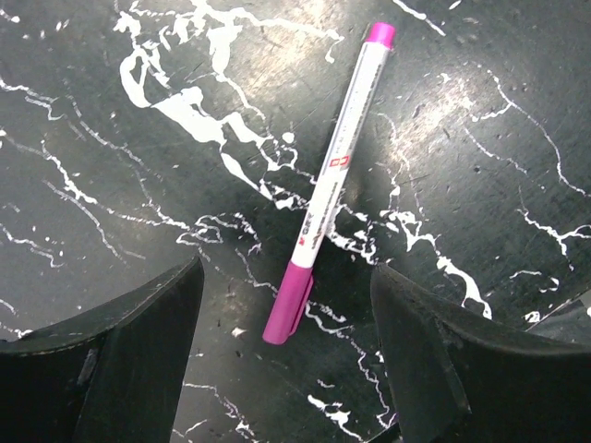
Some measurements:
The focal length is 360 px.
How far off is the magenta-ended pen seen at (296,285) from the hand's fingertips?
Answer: 1.6 centimetres
